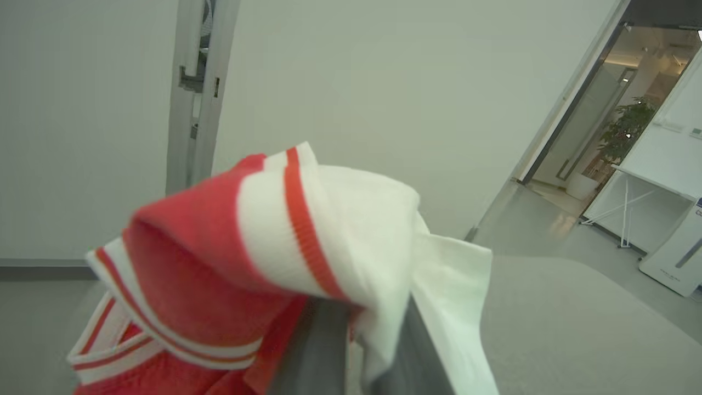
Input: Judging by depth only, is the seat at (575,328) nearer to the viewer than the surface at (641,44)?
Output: yep
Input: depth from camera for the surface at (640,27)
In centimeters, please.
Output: Roughly 269.0 centimeters from the viewpoint.
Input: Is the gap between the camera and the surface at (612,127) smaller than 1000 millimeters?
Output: nope
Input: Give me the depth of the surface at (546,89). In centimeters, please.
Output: The camera is 79.7 centimeters from the surface at (546,89).
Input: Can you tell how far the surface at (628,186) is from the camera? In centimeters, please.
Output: 246.8 centimeters, roughly.
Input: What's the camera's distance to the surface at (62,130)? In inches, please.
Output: Around 16.8 inches.
